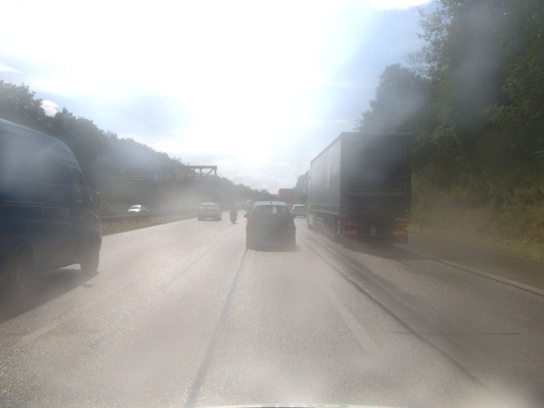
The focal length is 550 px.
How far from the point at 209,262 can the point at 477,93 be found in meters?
26.8

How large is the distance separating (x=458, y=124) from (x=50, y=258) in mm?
38476

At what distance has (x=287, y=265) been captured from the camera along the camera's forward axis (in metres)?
13.8

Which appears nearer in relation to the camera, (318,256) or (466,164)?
(318,256)

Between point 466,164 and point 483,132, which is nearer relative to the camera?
point 483,132

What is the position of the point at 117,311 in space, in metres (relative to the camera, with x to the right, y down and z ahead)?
(-2.16, 1.43, 7.70)

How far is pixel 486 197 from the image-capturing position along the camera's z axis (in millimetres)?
32752

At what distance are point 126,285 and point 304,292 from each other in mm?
3360

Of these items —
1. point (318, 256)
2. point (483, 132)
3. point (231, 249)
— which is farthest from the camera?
point (483, 132)

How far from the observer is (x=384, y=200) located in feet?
63.4

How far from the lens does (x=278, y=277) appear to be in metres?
11.3

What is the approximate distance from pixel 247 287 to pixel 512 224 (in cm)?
1946

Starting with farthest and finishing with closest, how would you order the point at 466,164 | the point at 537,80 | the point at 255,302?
the point at 466,164 → the point at 537,80 → the point at 255,302

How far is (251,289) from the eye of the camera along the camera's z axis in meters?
9.73

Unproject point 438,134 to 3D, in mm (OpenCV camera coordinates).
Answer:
(13085, -5195, 43091)

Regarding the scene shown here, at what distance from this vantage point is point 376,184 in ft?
63.2

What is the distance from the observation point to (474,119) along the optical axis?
4269cm

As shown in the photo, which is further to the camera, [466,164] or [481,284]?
[466,164]

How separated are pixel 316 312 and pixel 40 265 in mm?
4491

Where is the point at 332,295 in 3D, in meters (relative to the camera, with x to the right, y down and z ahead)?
(1.00, 1.45, 9.14)

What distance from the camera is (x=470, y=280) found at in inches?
442

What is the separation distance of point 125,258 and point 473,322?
10.3m

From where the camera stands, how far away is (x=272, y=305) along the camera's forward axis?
27.1ft
